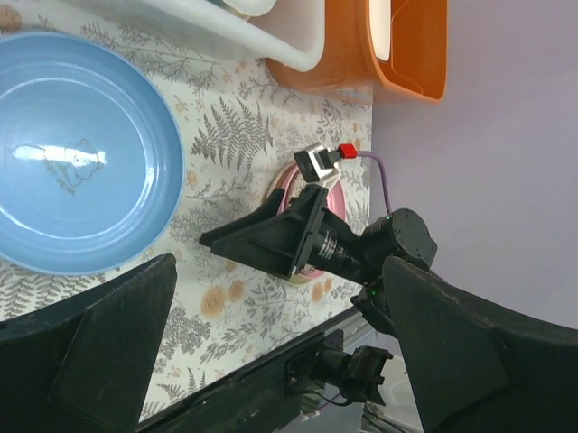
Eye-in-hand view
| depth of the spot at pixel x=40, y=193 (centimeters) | 29.5 |
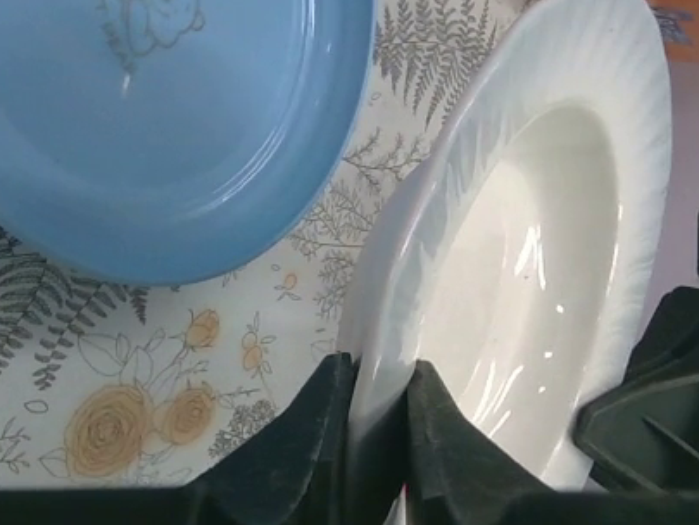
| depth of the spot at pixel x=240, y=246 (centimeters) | 27.0 |
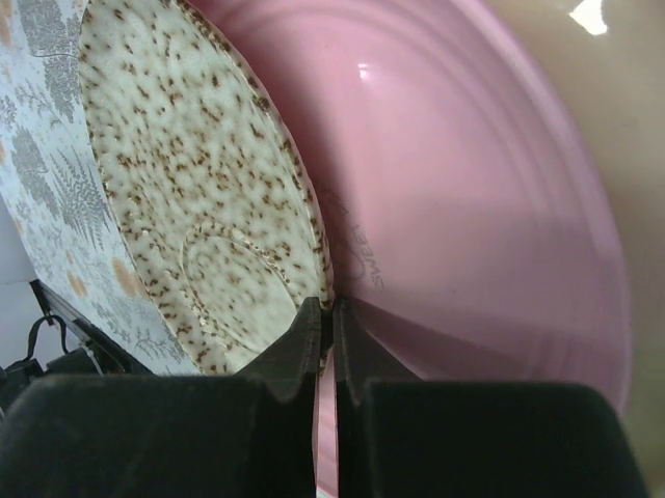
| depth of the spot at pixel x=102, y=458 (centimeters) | 3.1 |
